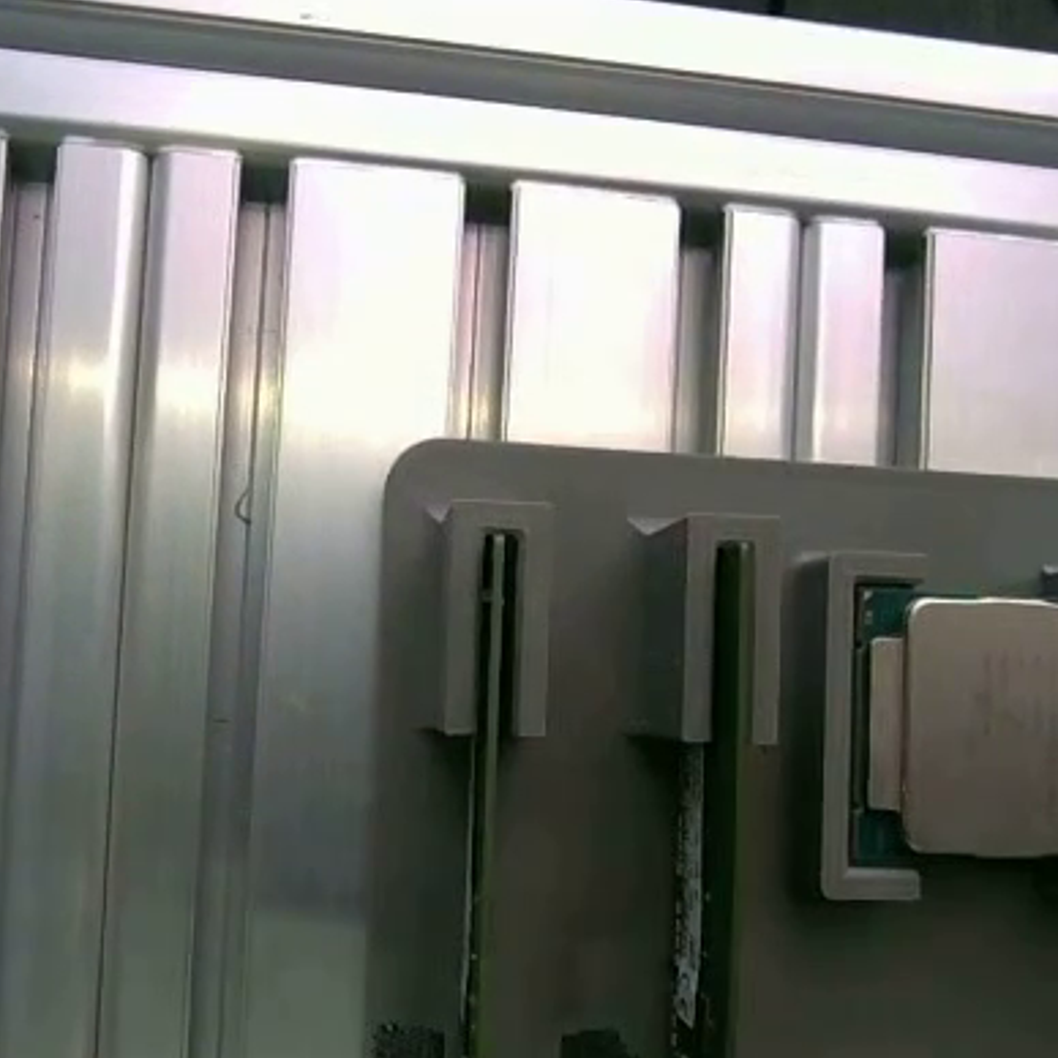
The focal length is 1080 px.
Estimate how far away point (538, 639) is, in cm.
16.1
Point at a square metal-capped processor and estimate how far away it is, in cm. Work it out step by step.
Pixel: (1013, 677)
Edges: (1006, 858), (1013, 602)
Span in pixels = √((1013 − 1006)² + (858 − 602)²) = 256 px
Real span ≈ 4.3 cm
Depth = focal length × real span ÷ span in pixels = 1080 × 4.3 ÷ 256 = 18.1 cm
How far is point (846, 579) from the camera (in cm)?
17.9
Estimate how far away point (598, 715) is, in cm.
18.3
